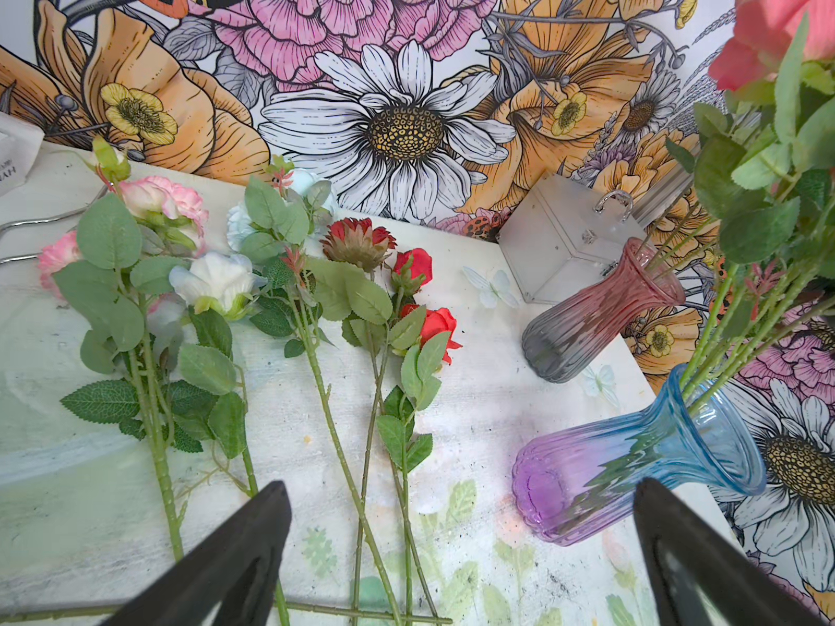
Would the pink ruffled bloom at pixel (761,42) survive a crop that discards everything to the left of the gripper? Yes
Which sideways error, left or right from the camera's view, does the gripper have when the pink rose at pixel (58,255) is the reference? Right
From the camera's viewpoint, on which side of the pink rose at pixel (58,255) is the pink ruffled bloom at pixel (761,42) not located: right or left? Left
